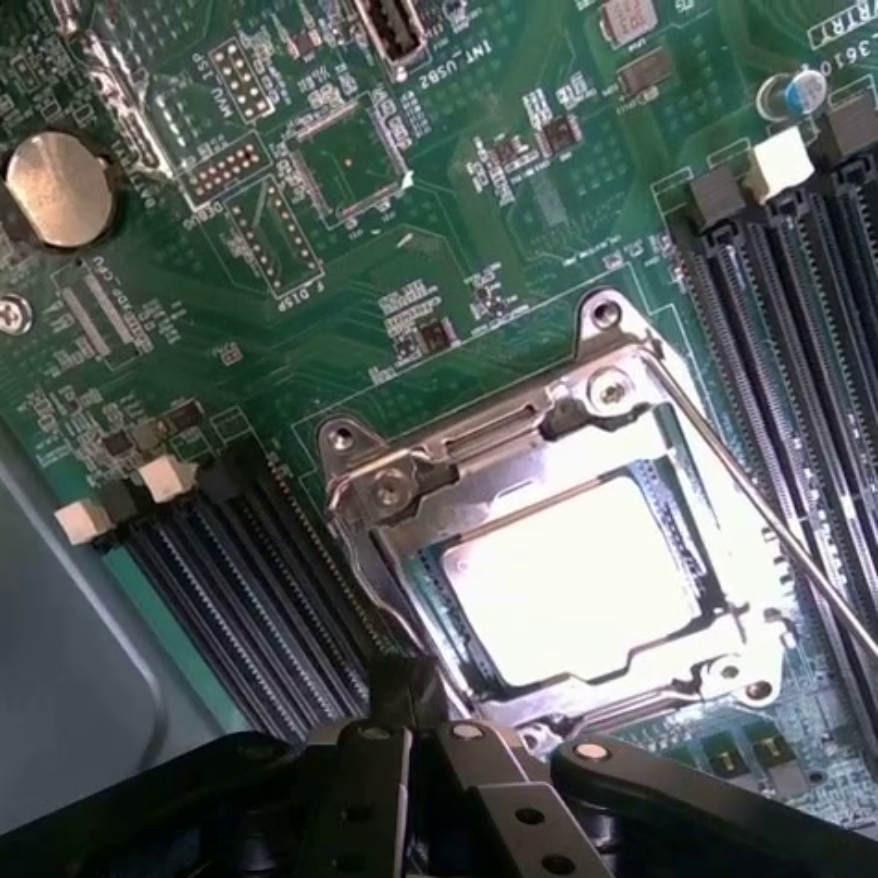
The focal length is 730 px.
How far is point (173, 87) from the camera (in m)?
0.128
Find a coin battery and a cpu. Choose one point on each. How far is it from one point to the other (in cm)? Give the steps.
Coin battery: at (60, 189), depth ~ 13.1 cm
Cpu: at (580, 586), depth ~ 14.9 cm
Gap in the image plane ~ 12.5 cm
Depth gap = 14.9 - 13.1 = 1.8 cm
Straight-line distance = sqrt(gap in the image plane**2 + depth gap**2) = sqrt(12.5**2 + 1.8**2) = 12.6 cm
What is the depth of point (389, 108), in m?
0.126
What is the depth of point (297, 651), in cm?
16.8
